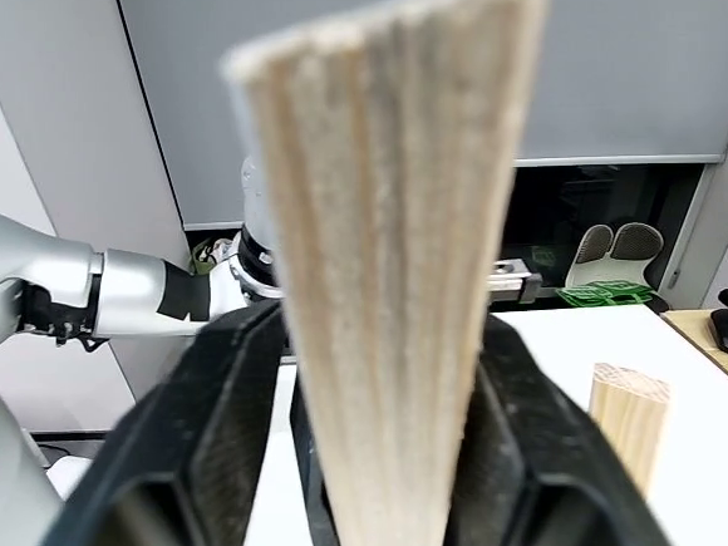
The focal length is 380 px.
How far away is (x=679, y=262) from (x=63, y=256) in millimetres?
1948

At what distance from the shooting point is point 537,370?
2.48 inches

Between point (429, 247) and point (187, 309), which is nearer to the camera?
point (429, 247)

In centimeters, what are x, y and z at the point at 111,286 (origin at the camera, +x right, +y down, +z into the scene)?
(-19.4, 1.1, 29.0)

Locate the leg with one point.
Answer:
[394,276]

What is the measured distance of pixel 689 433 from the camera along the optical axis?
439 millimetres

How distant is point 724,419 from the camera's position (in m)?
0.45

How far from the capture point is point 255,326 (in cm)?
7.3

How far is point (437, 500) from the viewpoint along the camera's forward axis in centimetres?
6.7

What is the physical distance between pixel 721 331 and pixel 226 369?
30.02 inches

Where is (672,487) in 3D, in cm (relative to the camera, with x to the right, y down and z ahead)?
(31.4, 21.9, 38.5)

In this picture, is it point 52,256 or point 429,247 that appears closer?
point 429,247

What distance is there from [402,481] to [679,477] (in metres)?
0.49

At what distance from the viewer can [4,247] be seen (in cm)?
26.0

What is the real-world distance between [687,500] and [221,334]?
1.669 feet

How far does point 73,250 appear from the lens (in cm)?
29.0

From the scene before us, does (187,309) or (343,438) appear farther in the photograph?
(187,309)

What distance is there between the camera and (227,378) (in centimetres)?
6.1
